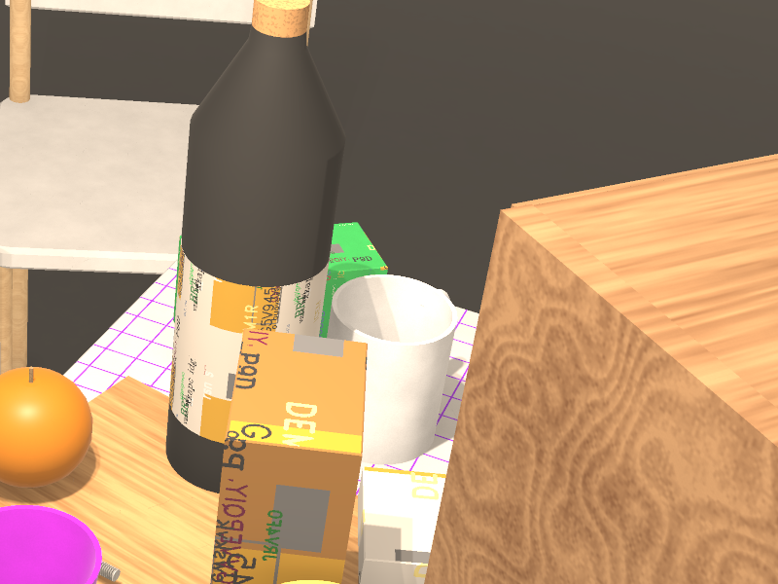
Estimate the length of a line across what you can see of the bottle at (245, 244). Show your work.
Real size ≈ 8.6 cm
Edges: (180, 240), (330, 251)
Apparent size = √((330 − 180)² + (251 − 240)²) = 150 px
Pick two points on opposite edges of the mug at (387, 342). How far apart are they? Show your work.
Real size ≈ 12.4 cm
Edges: (365, 462), (400, 277)
Apparent size = √((400 − 365)² + (462 − 277)²) = 188 px
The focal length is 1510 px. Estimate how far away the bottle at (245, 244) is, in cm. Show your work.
Depth = focal length × real size / apparent size = 1510 × 8.6 / 150 = 86.6 cm
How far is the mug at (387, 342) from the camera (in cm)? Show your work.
Depth = focal length × real size / apparent size = 1510 × 12.4 / 188 = 99.6 cm
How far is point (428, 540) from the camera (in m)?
0.888
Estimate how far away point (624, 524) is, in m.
0.654
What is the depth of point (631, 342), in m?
0.628
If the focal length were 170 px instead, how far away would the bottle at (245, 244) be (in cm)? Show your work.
Depth = focal length × real size / apparent size = 170 × 8.6 / 150 = 9.7 cm
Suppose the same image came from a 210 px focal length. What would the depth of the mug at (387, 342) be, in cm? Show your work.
Depth = focal length × real size / apparent size = 210 × 12.4 / 188 = 13.9 cm
